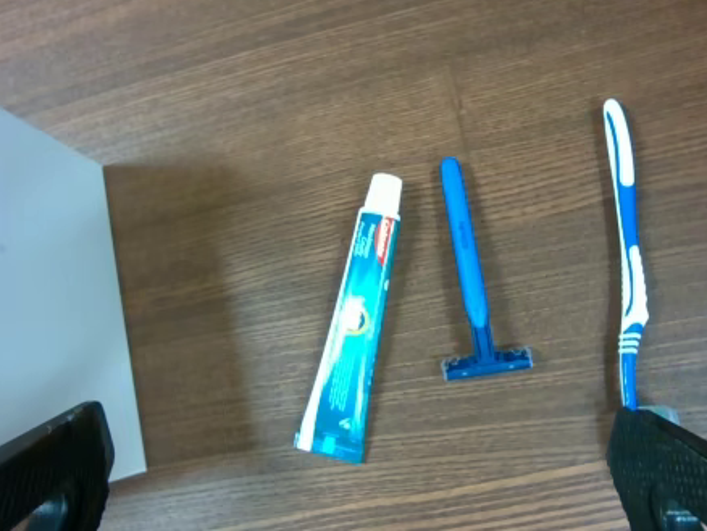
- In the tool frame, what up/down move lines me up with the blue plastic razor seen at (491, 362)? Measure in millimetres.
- 84mm down.
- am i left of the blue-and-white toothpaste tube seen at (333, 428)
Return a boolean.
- False
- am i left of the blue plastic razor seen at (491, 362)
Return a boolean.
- True
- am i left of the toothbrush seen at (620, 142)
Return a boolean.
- True
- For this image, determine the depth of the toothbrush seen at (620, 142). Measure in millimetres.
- Roughly 264mm.
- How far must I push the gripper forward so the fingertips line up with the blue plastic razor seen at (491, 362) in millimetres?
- Roughly 129mm.
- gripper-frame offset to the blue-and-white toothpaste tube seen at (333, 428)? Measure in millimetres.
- 20mm left / 119mm down / 122mm forward.
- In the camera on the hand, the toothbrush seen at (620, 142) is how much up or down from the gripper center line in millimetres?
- 6mm up.
